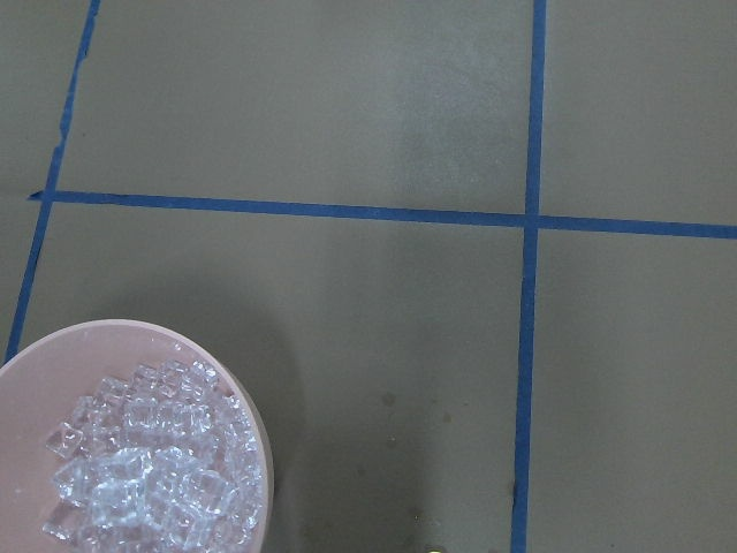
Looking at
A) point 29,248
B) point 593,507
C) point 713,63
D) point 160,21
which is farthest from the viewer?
point 160,21

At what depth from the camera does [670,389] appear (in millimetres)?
370

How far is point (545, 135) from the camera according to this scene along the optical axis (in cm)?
42.0

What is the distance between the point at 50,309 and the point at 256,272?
0.176 meters

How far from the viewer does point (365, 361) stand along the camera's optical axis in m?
0.398

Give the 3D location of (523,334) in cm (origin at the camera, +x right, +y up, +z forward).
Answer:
(11.2, -4.4, 38.9)

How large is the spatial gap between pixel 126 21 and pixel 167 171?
16.0cm

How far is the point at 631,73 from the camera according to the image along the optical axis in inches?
16.66

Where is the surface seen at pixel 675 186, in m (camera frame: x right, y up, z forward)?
(0.230, 0.067, 0.400)

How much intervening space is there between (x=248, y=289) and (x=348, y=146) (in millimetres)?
142

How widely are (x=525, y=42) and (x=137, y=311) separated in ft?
1.265

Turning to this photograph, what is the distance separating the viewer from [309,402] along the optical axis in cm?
39.6

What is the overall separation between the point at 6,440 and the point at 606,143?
47.7cm

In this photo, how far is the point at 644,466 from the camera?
1.186ft

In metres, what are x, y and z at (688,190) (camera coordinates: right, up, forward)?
(0.238, 0.063, 0.398)

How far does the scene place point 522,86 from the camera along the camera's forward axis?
43.1cm

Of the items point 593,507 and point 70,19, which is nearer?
point 593,507

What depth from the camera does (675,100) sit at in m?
0.414

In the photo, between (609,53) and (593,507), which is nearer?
(593,507)

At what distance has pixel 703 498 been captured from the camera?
1.158 feet

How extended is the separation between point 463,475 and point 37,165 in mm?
439

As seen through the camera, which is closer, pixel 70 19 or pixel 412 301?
pixel 412 301

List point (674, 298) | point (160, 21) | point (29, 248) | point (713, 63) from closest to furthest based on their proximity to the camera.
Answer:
point (674, 298) → point (713, 63) → point (29, 248) → point (160, 21)
